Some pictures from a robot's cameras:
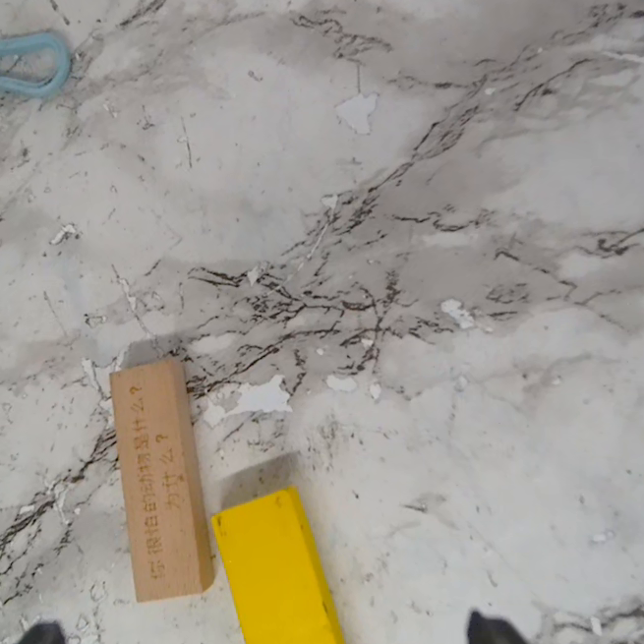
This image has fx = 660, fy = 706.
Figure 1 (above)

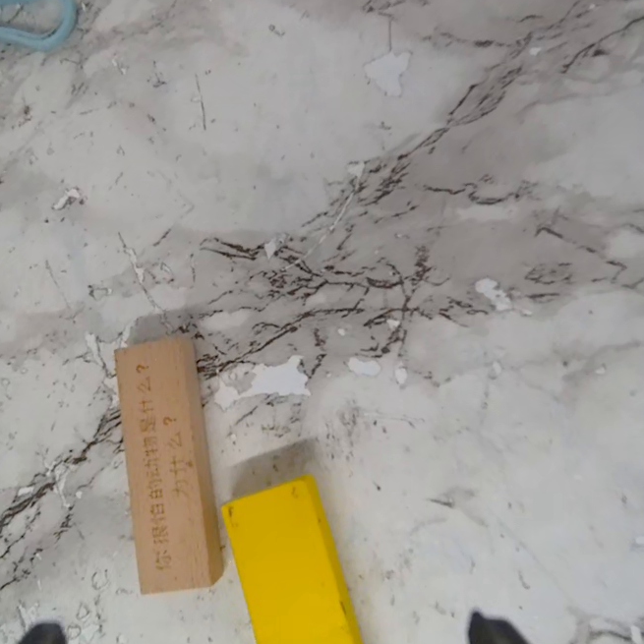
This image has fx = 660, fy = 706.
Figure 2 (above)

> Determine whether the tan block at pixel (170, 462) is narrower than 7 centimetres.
Yes
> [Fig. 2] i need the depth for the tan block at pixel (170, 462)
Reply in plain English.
The picture puts the tan block at pixel (170, 462) at a depth of 22 centimetres.
